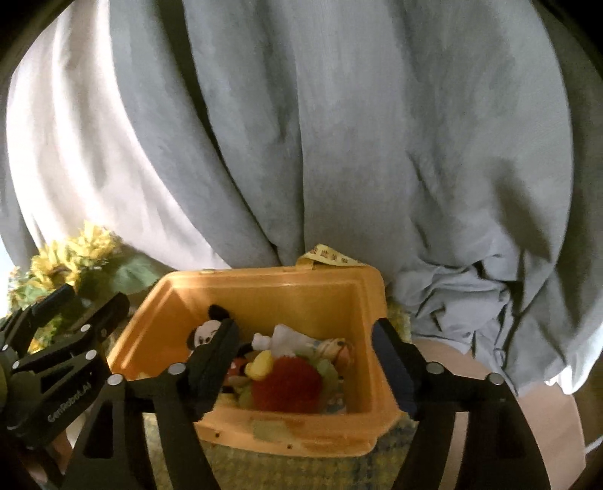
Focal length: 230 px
depth reading for the yellow soft toy at x=260, y=366 (cm) ... 22.4
measured depth of the yellow printed tag at x=332, y=258 (cm) ... 26.2
lens-to-orange plastic bin at x=264, y=290 distance (cm) ... 28.7
distant one of the spot at x=284, y=210, the red fuzzy toy at x=286, y=383 ... spot at x=284, y=210
sensor-to-spot at x=176, y=297 distance (cm) ... 29.9
depth of the spot at x=468, y=231 (cm) ... 24.0
the spot at x=199, y=299 z distance from camera (cm) ... 30.7
